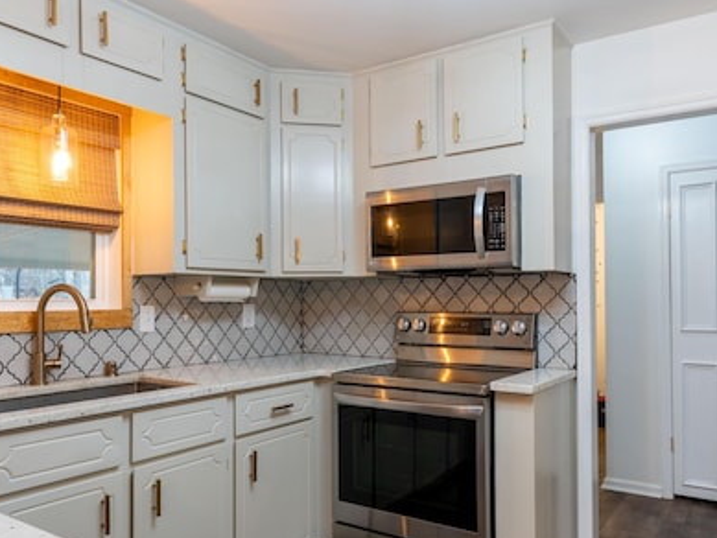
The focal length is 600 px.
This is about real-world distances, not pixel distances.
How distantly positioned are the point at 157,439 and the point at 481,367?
1511 millimetres

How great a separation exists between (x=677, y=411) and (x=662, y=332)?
0.48 metres

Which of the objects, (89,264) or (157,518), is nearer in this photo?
(157,518)

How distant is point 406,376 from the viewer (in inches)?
103

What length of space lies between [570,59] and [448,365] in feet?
5.03

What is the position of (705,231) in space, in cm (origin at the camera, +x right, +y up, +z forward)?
(201, 21, 348)

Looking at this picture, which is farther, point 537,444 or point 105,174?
point 105,174

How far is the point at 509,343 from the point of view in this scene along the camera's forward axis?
278 centimetres

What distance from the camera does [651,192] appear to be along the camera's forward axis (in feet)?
12.0

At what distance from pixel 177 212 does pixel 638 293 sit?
2.74 meters

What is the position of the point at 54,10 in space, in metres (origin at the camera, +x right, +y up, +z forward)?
(-1.05, 0.89, 2.14)

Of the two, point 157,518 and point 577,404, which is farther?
point 577,404

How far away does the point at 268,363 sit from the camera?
300 cm

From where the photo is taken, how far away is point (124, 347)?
2621 mm

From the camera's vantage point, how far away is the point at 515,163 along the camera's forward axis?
2.61m

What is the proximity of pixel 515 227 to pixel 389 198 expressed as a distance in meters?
0.63

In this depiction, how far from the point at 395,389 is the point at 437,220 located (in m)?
0.78

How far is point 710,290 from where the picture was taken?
345 cm

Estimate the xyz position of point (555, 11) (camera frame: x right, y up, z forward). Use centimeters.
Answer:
(80, 103, 247)

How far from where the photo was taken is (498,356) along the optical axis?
2816 millimetres

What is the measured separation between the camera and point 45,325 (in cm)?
232
